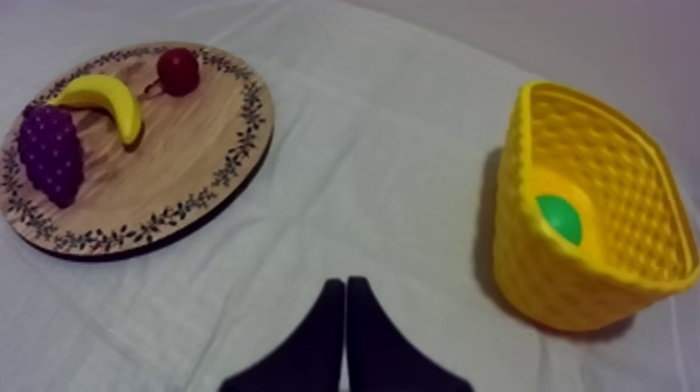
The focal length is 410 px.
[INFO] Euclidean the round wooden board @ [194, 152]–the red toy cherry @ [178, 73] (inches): 3.9
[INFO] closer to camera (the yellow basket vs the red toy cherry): yellow basket
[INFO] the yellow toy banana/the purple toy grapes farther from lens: yellow toy banana
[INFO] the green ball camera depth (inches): 12.8
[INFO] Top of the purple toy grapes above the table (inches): 1.8
